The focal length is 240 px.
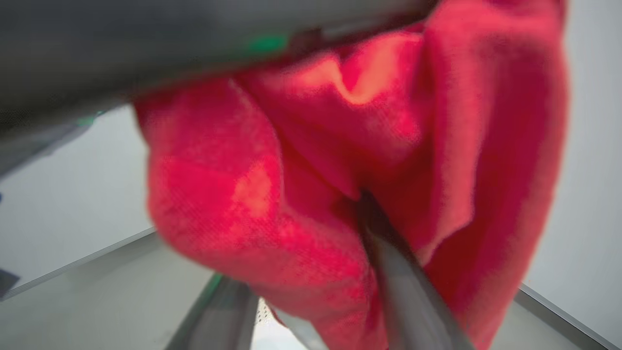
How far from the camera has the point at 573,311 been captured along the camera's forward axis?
472 millimetres

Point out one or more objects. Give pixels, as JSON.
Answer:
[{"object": "garment", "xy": [340, 160]}]

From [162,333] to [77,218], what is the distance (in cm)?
28.2

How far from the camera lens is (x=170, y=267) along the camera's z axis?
564 mm

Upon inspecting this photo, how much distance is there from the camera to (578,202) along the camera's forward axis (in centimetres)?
41.3

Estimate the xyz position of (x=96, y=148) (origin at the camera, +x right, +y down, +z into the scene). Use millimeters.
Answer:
(-383, -45, 413)

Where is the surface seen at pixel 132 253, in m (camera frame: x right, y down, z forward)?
(-0.443, 0.196, 0.578)

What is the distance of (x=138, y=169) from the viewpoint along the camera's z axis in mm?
477

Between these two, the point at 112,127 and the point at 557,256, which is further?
the point at 557,256

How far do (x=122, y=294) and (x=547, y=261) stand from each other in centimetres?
91.1

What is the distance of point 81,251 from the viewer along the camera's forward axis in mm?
495

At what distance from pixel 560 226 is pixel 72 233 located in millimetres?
970

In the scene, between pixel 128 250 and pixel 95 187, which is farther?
pixel 128 250

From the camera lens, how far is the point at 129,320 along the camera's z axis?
18.20 inches

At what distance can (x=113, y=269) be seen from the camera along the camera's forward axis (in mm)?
539

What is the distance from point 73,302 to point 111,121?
39.7 cm

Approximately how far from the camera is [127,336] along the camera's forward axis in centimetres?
44.1

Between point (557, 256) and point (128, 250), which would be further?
point (128, 250)
